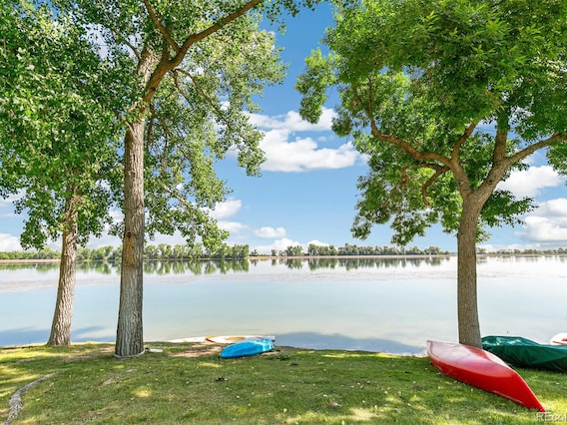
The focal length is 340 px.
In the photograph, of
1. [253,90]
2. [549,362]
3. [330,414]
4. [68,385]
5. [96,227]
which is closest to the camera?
[330,414]

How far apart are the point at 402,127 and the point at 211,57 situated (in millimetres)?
6977

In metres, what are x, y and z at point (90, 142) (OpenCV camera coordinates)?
(-3.63, -1.32, 6.40)

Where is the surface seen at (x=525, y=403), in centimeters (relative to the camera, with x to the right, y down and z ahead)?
(352, 278, 498)

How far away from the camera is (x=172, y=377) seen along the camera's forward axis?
6308 millimetres

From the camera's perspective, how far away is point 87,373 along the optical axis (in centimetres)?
679

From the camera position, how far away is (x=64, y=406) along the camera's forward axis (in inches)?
200

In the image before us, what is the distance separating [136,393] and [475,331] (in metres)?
7.78

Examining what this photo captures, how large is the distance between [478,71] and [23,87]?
23.7ft

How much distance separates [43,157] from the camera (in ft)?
17.6

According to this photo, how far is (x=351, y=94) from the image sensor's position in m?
10.8

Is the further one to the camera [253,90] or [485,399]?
[253,90]

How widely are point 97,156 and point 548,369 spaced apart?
10.9 meters

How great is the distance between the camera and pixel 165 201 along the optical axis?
1255 cm

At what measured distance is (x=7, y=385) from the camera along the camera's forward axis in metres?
6.23

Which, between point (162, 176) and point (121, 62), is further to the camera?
point (162, 176)

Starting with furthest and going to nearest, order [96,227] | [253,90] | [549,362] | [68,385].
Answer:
[253,90] > [96,227] > [549,362] > [68,385]

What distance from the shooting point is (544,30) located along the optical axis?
20.9 ft

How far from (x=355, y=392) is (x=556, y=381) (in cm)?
428

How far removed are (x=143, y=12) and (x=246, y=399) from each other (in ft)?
28.6

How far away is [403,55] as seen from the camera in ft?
21.5

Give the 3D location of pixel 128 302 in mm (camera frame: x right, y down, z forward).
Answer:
(-3908, 2271, 8562)

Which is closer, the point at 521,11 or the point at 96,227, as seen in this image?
the point at 521,11
